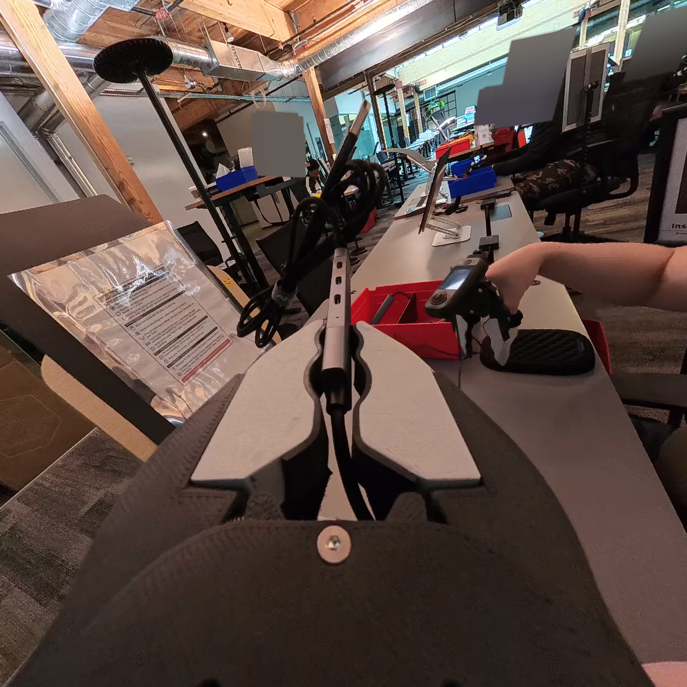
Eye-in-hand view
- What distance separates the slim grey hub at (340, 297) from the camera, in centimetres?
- 13.3 cm
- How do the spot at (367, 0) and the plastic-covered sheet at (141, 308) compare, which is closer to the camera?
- the plastic-covered sheet at (141, 308)
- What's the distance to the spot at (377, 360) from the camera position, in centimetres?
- 10.0 cm
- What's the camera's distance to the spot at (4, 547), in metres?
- 1.560 m
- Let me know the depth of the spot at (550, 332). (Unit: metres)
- 0.586 m
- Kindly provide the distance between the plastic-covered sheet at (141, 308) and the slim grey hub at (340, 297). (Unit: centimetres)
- 44.9 cm
